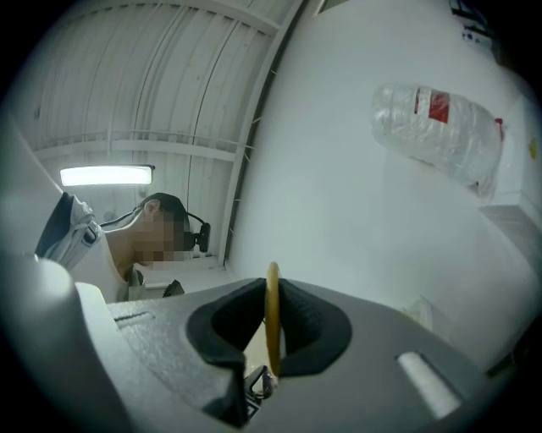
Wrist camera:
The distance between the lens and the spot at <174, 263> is 5.8 feet.
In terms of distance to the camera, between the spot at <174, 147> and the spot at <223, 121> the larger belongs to the spot at <223, 121>.
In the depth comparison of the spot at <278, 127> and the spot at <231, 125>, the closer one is the spot at <278, 127>.
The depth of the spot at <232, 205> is 5.7 feet.
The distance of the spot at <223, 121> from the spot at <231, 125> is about 0.3 feet.
